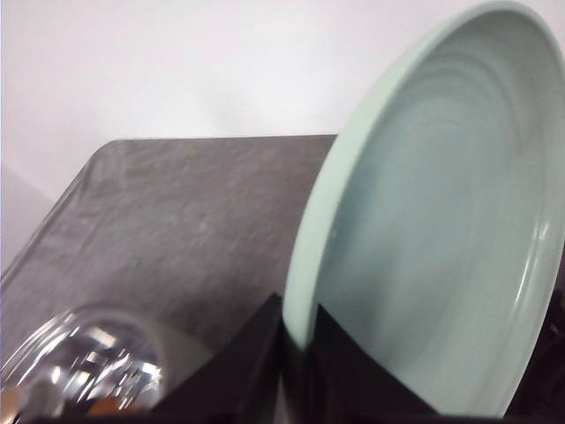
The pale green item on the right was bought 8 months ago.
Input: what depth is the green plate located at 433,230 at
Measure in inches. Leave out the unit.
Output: 6.7
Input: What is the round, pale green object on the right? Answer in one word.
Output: Plate
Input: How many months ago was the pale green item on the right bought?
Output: It was bought 8 months ago.
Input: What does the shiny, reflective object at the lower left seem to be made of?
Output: It seems to be made of metal.
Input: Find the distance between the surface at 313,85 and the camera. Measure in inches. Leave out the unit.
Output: 23.7
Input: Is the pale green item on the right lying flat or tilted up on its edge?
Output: It is tilted up on its edge.
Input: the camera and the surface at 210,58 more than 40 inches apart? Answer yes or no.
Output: No
